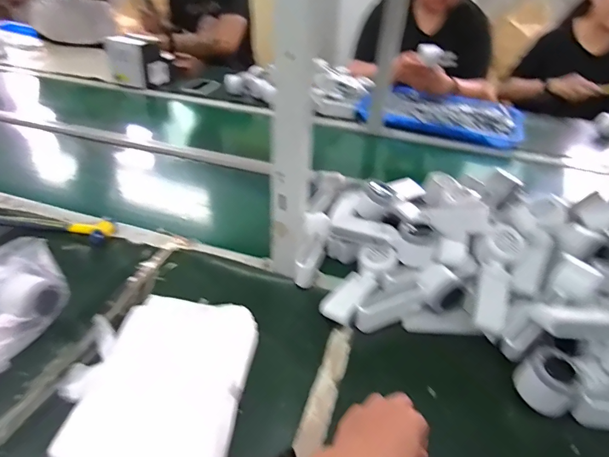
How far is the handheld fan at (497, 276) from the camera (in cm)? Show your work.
Opposite edges: (507, 226), (480, 330)
Actual size: about 15.3 cm
Size in pixels = sqrt((507 - 480)^2 + (330 - 226)^2) = 107 px
Focal length: about 420 px
Distance from the camera = focal length * actual size / size in pixels = 420 * 15.3 / 107 = 60.1 cm
